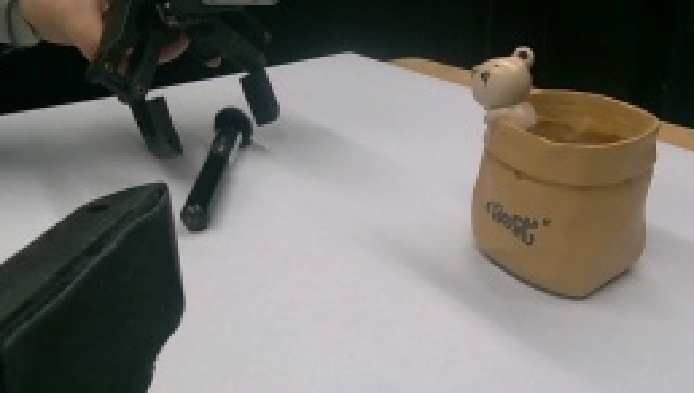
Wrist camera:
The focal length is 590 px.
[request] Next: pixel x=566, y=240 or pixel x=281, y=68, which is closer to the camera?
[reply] pixel x=566, y=240
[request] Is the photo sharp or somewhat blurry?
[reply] Somewhat blurry
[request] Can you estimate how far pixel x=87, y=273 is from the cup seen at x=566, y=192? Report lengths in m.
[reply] I'd say 0.210 metres.
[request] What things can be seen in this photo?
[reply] Tan sack-shaped pot with animal figure, black brush-like object, black grippers, part of a hand, pale table
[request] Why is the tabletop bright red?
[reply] The tabletop isn't red; its surface is white or pale grey.
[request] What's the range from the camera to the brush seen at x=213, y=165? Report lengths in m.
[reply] I'd say 0.396 metres.
